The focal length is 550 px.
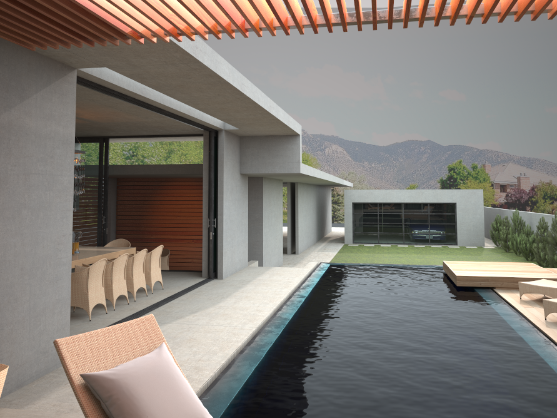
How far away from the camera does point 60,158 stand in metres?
5.89

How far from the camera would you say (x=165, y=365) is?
3.01 meters

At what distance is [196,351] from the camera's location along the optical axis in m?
6.68

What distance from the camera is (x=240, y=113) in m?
9.69

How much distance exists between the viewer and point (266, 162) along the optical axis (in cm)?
1339

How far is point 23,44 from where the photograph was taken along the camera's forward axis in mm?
4454

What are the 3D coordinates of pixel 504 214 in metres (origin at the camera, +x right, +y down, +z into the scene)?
(11.17, 0.26, 27.81)

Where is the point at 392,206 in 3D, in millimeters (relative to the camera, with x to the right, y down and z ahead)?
(5797, -168, 28462)

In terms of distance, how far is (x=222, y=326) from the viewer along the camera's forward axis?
7.92m

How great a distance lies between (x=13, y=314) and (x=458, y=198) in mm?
25263

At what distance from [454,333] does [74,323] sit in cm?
523

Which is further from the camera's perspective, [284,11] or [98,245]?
[98,245]

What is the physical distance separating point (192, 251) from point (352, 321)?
9.46 meters

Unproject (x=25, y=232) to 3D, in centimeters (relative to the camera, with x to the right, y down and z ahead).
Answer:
(-246, 23, 537)

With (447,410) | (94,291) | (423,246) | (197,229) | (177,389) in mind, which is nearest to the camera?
(177,389)

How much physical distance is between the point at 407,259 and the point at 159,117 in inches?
544

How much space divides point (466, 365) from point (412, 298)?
3.87 meters

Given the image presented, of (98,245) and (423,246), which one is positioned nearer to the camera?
(98,245)

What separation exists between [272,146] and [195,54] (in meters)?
7.71

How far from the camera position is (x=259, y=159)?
13430 mm

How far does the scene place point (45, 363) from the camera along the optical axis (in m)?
5.80

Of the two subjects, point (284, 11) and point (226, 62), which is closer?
point (284, 11)

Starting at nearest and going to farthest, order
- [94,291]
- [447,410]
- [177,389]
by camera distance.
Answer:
[177,389]
[447,410]
[94,291]
